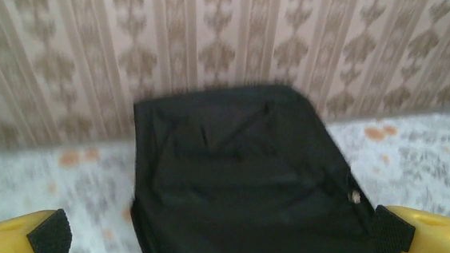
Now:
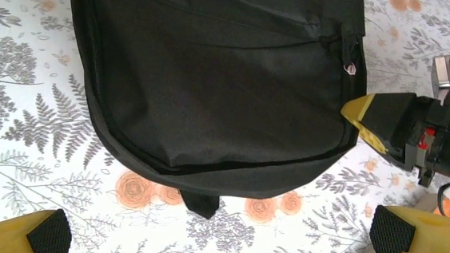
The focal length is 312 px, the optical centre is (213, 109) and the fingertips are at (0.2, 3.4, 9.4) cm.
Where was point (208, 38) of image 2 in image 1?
[232, 218]
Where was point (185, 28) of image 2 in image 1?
[211, 217]
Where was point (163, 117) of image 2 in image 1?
out of view
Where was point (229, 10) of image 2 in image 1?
[240, 193]
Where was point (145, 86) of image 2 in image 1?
out of view
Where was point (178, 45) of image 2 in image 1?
[212, 231]
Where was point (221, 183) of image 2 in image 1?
out of view
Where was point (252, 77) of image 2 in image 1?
[274, 235]
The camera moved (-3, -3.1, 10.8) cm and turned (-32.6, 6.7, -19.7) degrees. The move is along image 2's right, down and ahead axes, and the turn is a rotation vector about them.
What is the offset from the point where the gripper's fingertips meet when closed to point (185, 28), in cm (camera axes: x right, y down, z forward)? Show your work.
Match in image 1: (211, 217)
Lens distortion: small
Without the rotation = (211, 217) rotated by (32.6, -6.7, 19.7) degrees = (169, 24)
Disparity in x = 169 − 185 = -16 px
Pixels from centre = 169 − 213 = -44 px
Depth = (focal length × move right − pixels from centre × move ahead) ÷ disparity = (312 × (-3) − (-44) × 10.8) ÷ (-16) = (-936 − (-475.2)) ÷ (-16) = -460.8 ÷ (-16) = 28.8 cm
Right of the camera = (x − centre x) × depth ÷ focal length = (185 − 213) × 28.8 ÷ 312 = -2.6 cm
Down from the camera = (y − centre y) × depth ÷ focal length = (28 − 109) × 28.8 ÷ 312 = -7.5 cm
From the fingertips = (right, down, depth) − fingertips = (-2.6, -7.5, 28.8) − (0.2, 3.4, 9.4) = (-2.8, -10.9, 19.4) cm
Between the fingers? no
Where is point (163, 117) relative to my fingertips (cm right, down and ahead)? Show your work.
Match in image 1: out of view, so can't triangulate
Depth by eye ≈ 24.4 cm
Right of the camera = (x − centre x) × depth ÷ focal length = (163 − 213) × 24.4 ÷ 312 = -3.9 cm
Down from the camera = (y − centre y) × depth ÷ focal length = (117 − 109) × 24.4 ÷ 312 = 0.6 cm
From the fingertips = (right, down, depth) − fingertips = (-3.9, 0.6, 24.4) − (0.2, 3.4, 9.4) = (-4.1, -2.8, 15.0) cm
Between the fingers? no
